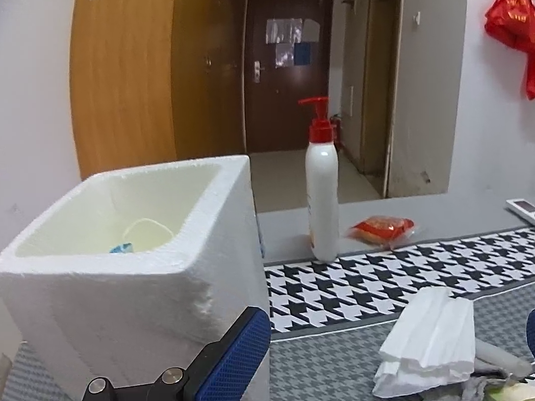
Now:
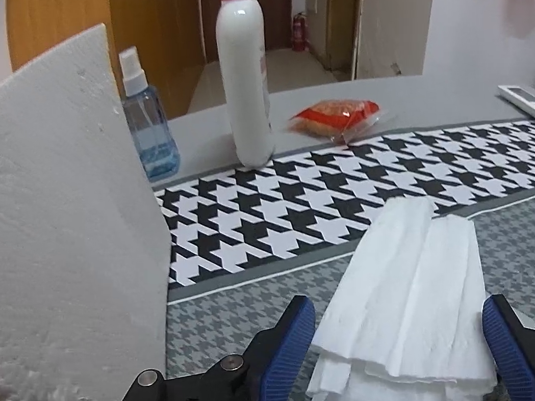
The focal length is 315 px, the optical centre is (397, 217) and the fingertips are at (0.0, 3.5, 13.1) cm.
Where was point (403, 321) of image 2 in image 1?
[429, 344]
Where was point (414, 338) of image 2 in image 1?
[434, 349]
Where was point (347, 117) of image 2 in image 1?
[391, 231]
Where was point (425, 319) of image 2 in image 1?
[440, 342]
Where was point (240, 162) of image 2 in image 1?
[316, 257]
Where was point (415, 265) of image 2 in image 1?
[437, 319]
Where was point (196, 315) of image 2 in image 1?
[292, 349]
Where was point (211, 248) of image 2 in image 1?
[300, 311]
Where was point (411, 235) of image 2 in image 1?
[435, 305]
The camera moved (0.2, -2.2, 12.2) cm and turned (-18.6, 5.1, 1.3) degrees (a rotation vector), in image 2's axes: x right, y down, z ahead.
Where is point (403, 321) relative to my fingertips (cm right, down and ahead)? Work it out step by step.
Same point in image 1: (429, 344)
Lens distortion: too large to triangulate
Depth by eye ≈ 12.0 cm
Right of the camera ≈ 0.2 cm
Down from the camera ≈ 4.2 cm
From the fingertips = (right, down, depth) - fingertips = (0.2, 4.2, 12.0) - (0.0, 3.5, 13.1) = (0.2, 0.7, -1.1) cm
Between the fingers? yes
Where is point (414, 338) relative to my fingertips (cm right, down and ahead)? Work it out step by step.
Same point in image 1: (434, 349)
Lens distortion: too large to triangulate
Depth by eye ≈ 11.4 cm
Right of the camera ≈ 0.6 cm
Down from the camera ≈ 4.6 cm
From the fingertips = (right, down, depth) - fingertips = (0.6, 4.6, 11.4) - (0.0, 3.5, 13.1) = (0.6, 1.1, -1.7) cm
Between the fingers? yes
